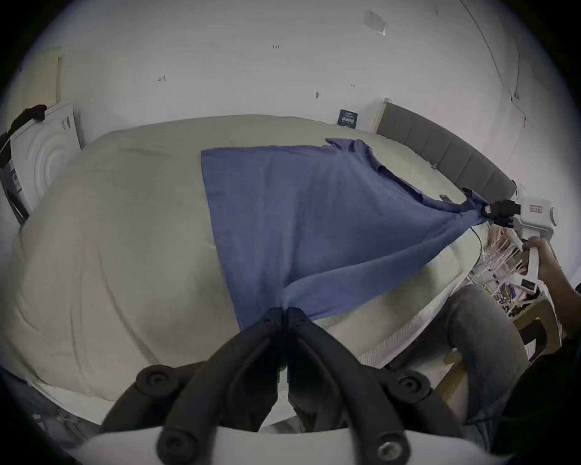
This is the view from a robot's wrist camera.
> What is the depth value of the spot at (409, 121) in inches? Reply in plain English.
36.2 inches, roughly.
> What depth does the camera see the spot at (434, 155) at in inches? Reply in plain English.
Estimated at 31.9 inches.
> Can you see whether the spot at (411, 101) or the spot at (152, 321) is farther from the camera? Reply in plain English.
The spot at (411, 101) is further away.
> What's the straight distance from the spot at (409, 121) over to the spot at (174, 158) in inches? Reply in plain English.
Straight line: 55.2 inches.
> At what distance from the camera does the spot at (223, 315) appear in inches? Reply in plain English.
Close to 6.6 inches.
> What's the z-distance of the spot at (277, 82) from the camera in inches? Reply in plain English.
That's 32.8 inches.
